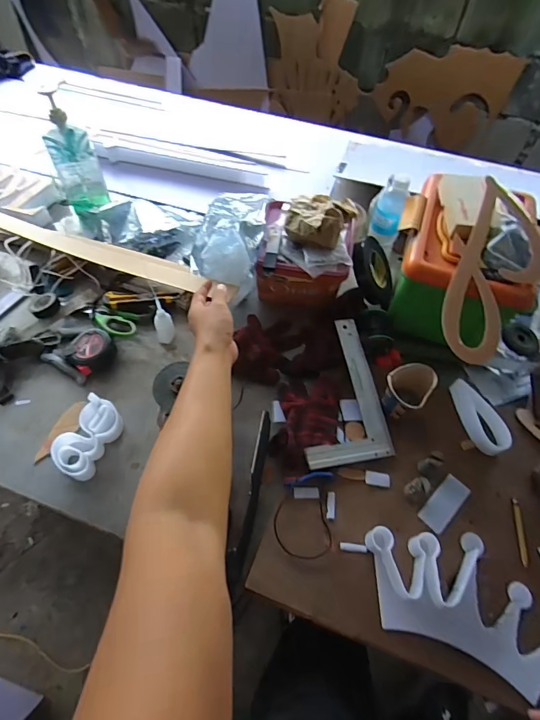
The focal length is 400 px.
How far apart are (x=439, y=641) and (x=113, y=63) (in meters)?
2.438

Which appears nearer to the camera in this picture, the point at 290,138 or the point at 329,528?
the point at 329,528

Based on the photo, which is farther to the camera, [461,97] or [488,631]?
[461,97]

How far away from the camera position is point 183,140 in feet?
3.823

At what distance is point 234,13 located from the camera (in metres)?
1.535

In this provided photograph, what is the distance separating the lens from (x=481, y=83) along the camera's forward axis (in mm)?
1478

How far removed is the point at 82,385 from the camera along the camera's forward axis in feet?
2.399

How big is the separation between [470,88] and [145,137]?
1.250 meters

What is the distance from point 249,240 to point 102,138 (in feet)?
2.187

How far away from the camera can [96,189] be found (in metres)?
0.902

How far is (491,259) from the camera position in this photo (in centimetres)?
64.8

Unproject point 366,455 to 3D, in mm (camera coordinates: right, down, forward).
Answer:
(153, 152, 649)

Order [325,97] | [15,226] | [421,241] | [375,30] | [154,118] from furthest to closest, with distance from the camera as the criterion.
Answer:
1. [325,97]
2. [375,30]
3. [154,118]
4. [15,226]
5. [421,241]

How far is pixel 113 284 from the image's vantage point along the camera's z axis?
32.62 inches

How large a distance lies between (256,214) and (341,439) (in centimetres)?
44.1

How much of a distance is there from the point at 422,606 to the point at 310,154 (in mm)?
1088

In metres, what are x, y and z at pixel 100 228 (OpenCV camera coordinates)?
(-0.379, -0.294, 0.872)

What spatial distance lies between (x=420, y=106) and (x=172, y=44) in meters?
1.100

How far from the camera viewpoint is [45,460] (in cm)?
65.5

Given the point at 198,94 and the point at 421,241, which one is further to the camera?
the point at 198,94

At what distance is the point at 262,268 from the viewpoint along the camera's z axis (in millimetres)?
730

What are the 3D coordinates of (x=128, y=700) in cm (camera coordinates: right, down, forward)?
(-7.0, 16.9, 20.3)

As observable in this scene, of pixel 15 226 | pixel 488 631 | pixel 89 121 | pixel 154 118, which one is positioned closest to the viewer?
pixel 488 631
